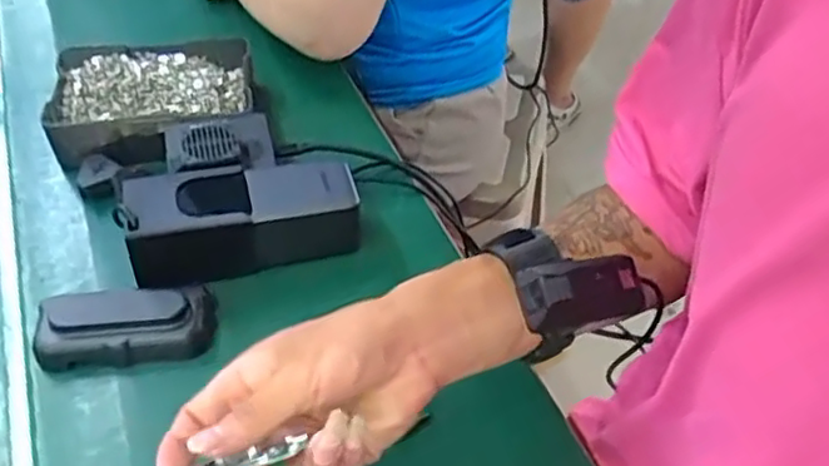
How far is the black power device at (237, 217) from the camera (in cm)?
51.9
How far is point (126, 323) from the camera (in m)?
0.465
